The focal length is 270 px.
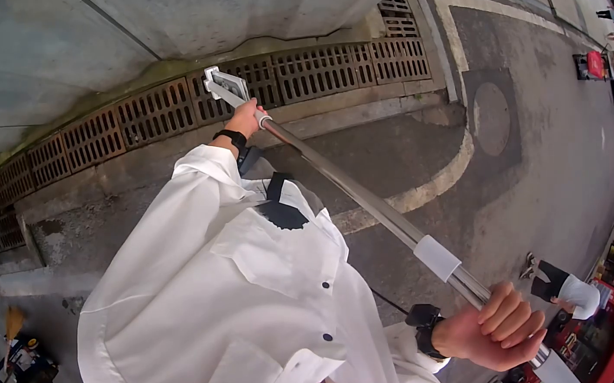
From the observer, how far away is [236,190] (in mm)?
418

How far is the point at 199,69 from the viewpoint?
1.310 metres

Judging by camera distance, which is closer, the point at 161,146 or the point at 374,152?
the point at 161,146

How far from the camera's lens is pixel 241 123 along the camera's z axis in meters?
0.547

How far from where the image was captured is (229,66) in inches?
54.61

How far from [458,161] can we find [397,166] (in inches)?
25.44

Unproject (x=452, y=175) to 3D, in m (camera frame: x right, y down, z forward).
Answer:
(1.195, -0.117, 1.924)

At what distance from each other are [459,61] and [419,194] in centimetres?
119.4

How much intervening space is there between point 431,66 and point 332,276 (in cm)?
194.3

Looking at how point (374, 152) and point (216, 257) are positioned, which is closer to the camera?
point (216, 257)

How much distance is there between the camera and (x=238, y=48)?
1326 mm

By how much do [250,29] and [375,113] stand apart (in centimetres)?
95.5

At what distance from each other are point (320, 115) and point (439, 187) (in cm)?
113.6

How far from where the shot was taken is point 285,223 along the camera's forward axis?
45.4 cm

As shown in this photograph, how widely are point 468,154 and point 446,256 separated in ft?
7.089

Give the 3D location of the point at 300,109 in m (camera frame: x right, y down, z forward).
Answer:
(-0.033, -0.494, 1.544)

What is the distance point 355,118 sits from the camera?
164.0 centimetres

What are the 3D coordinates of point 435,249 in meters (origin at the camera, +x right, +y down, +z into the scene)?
(0.149, 0.067, 0.276)

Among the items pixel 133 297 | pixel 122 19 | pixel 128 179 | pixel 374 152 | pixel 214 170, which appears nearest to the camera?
pixel 133 297

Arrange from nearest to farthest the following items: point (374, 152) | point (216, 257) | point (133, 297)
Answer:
point (133, 297) → point (216, 257) → point (374, 152)

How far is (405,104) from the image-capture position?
5.652ft

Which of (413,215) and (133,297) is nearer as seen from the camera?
(133,297)

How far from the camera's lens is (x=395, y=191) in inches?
72.98
